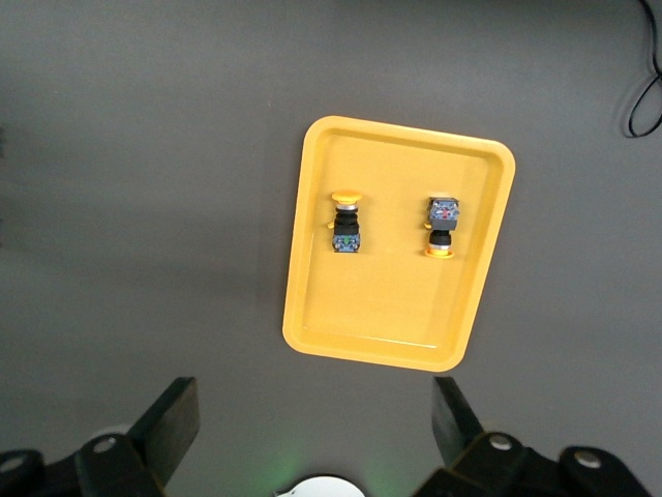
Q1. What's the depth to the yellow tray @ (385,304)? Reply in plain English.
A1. That's 0.588 m.

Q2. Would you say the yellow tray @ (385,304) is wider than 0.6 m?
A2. No

